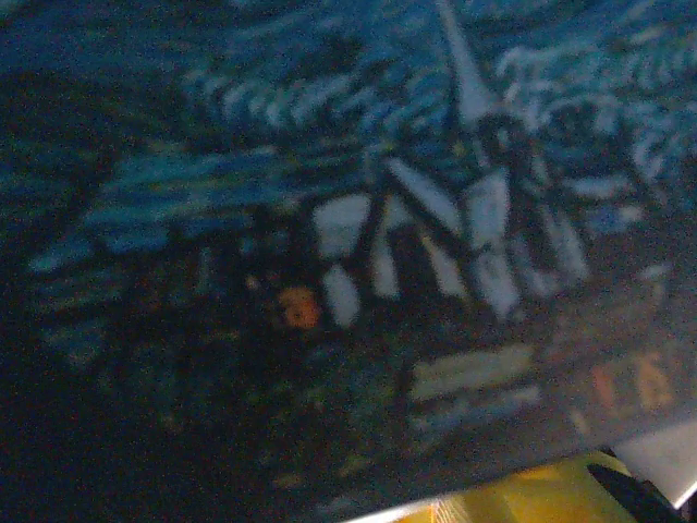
<question>Distance of the surface at x=424, y=182 from the lens? Measure in cm. A rough figure will do. Spell it out.</question>
<answer>seven centimetres</answer>
<question>distance the surface at x=606, y=204 and the surface at x=454, y=216
Measure in cm. A rough figure will do. Spell it out.</question>
<answer>three centimetres</answer>
<question>What's the depth to the surface at x=307, y=216? Measure in cm. A rough figure will do. Spell it out.</question>
<answer>seven centimetres</answer>
<question>Quick one: depth of the surface at x=619, y=252? Measure in cm. A rough figure will do. Spell it out.</question>
<answer>seven centimetres</answer>
<question>What's the range from the camera to the surface at x=606, y=204? Measure in cm. A rough figure will do. Spell it out.</question>
<answer>seven centimetres</answer>
